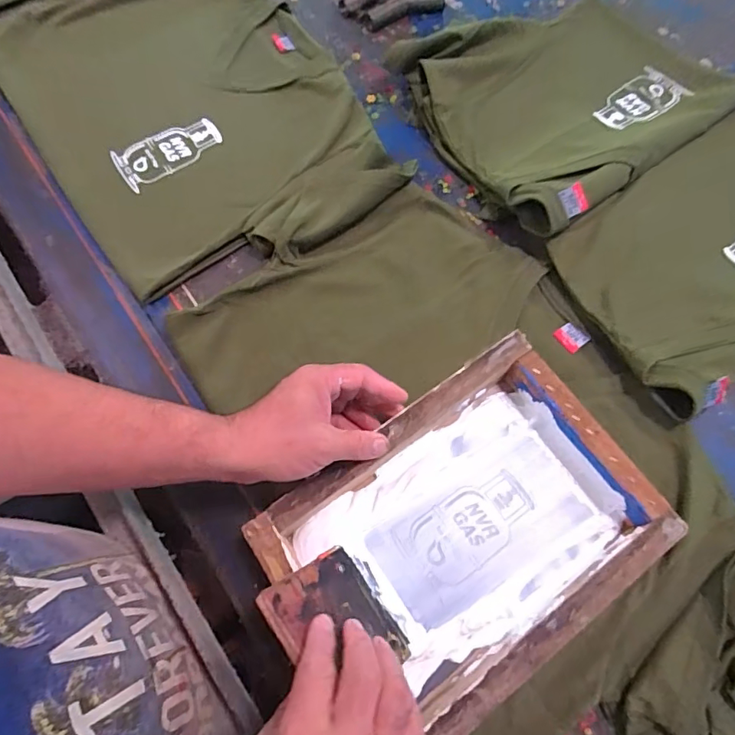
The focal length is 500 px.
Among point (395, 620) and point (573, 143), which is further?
point (573, 143)

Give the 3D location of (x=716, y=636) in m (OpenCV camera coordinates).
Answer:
(0.284, 0.219, 0.401)

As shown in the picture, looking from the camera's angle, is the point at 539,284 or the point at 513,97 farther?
the point at 513,97

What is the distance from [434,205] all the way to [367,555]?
0.385m

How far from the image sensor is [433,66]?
61.5 cm

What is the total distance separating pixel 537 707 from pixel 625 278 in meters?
0.414

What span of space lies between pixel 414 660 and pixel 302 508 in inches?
6.03

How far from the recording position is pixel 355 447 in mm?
406

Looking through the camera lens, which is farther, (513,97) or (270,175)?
(270,175)

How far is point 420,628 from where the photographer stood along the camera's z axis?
1.369 feet

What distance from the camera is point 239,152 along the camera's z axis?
2.316 ft

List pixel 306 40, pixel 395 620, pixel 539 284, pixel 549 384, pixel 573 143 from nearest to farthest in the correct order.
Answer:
1. pixel 395 620
2. pixel 549 384
3. pixel 539 284
4. pixel 573 143
5. pixel 306 40

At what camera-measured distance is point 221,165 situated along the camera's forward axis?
2.382 feet

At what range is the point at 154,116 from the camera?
28.17 inches

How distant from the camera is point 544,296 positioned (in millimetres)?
538

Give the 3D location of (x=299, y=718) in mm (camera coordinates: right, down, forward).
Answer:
(-39, 201, 284)

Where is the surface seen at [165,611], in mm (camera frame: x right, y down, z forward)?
(-156, 190, 388)

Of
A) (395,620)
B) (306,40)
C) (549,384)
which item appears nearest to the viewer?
(395,620)

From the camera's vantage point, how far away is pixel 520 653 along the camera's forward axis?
0.374 metres

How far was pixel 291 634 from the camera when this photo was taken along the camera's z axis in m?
0.342

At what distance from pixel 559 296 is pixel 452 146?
236 millimetres

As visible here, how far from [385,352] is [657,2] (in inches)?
26.06

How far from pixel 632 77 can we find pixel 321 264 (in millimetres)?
481
